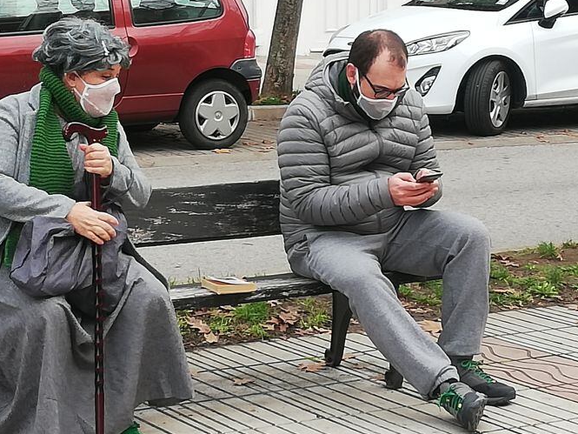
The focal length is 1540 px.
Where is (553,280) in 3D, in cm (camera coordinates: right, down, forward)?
(135, 32, 785)

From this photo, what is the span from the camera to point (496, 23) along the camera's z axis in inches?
564

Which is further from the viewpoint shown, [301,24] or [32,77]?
[301,24]

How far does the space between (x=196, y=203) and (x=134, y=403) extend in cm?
119

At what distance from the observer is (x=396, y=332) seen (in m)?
5.56

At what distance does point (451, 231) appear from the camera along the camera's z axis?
588 centimetres

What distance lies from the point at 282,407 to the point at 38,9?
742cm

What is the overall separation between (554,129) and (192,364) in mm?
9621

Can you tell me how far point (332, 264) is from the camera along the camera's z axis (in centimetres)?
583

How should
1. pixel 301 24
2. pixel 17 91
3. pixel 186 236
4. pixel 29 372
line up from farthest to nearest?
pixel 301 24 > pixel 17 91 > pixel 186 236 > pixel 29 372

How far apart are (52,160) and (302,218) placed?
1.16 metres

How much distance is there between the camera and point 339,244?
5.94 m

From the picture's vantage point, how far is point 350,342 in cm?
682

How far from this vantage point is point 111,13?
1273cm

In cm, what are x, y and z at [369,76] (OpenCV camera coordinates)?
(31, -53, 582)

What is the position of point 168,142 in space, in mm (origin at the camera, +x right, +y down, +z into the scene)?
(-1096, -678, 13965)

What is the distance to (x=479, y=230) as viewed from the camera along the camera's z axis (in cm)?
586

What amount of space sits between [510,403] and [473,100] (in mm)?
8683

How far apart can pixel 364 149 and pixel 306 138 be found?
0.23m

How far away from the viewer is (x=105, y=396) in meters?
5.22

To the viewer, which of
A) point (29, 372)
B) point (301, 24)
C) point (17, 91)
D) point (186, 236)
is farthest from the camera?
point (301, 24)

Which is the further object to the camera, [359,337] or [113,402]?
[359,337]

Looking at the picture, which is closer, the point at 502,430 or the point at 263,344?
the point at 502,430
